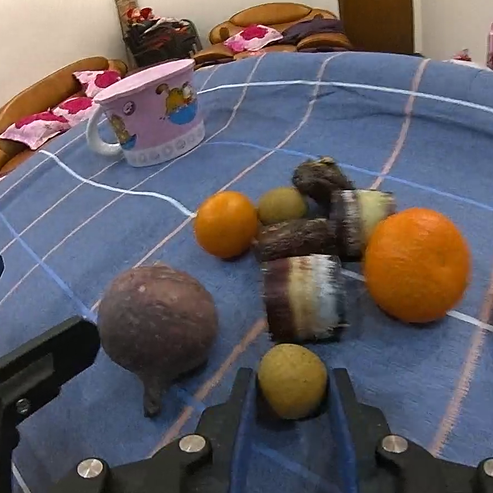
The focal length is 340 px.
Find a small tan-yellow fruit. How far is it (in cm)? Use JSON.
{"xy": [292, 378], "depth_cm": 11.1}
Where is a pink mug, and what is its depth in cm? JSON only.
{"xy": [151, 107], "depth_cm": 24.7}
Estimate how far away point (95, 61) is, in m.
2.43
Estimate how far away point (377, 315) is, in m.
0.15
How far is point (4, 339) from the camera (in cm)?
16.2
